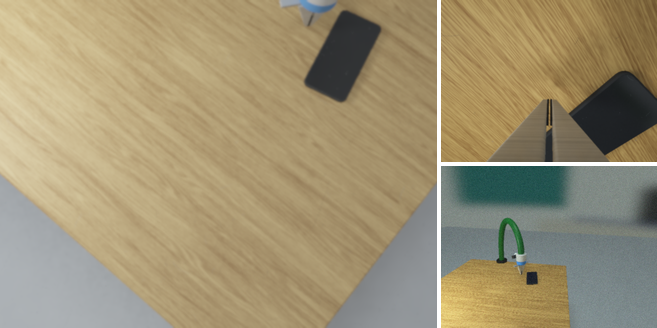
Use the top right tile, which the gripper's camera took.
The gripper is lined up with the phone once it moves 2.7 inches right and 0.9 inches down.
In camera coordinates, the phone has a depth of 5.5 inches.
